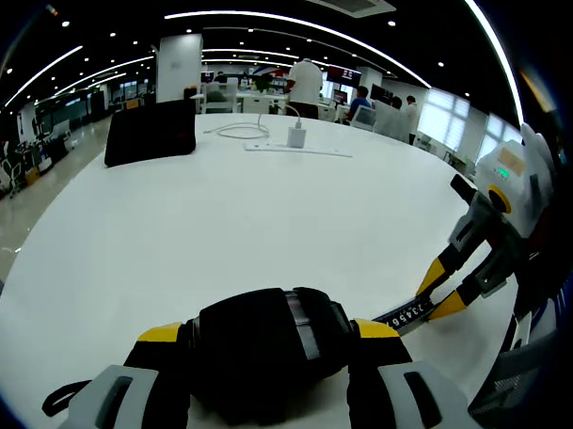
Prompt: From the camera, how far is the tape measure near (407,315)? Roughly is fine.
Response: ~0.14 m

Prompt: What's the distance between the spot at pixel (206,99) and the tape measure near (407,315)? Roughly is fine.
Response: ~3.06 m

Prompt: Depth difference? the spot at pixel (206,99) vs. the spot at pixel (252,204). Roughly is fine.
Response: ~2.08 m

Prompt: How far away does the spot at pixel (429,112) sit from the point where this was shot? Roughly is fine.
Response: ~4.06 m

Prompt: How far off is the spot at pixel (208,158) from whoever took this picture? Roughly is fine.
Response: ~0.38 m

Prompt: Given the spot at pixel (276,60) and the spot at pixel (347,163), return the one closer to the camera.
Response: the spot at pixel (347,163)

